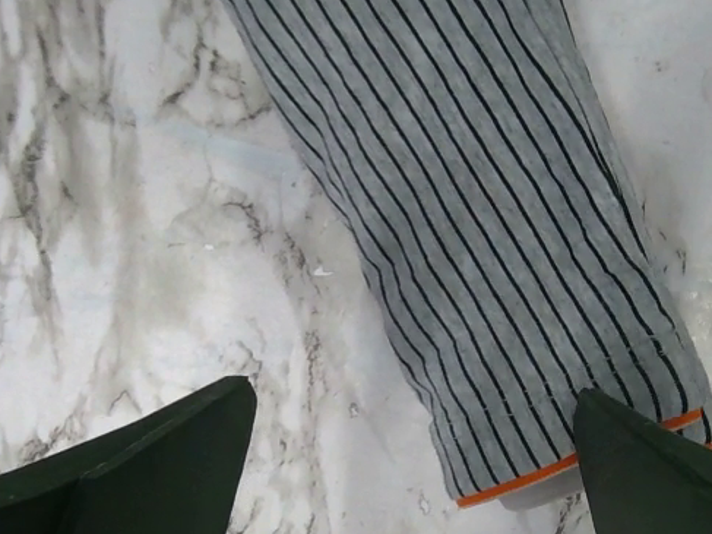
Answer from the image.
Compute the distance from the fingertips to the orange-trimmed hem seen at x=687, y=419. 2.8 inches
